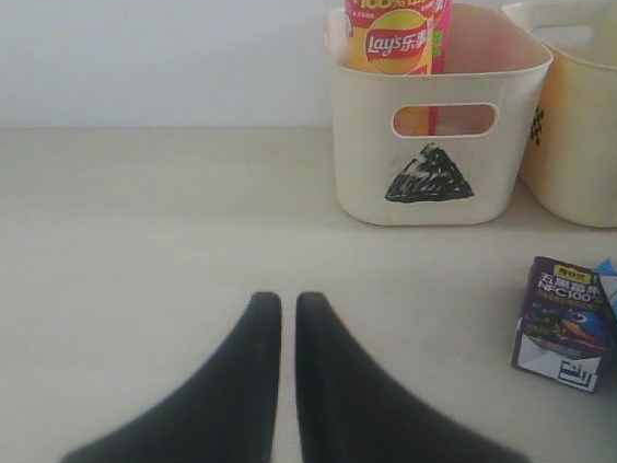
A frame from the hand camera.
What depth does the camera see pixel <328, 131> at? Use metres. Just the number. 0.674
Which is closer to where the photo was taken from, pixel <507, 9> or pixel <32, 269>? pixel <32, 269>
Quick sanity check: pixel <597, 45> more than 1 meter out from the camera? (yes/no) No
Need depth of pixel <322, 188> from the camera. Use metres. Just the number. 0.553
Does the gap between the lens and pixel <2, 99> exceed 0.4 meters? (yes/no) Yes
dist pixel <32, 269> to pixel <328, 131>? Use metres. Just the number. 0.375
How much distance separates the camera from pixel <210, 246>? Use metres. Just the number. 0.471
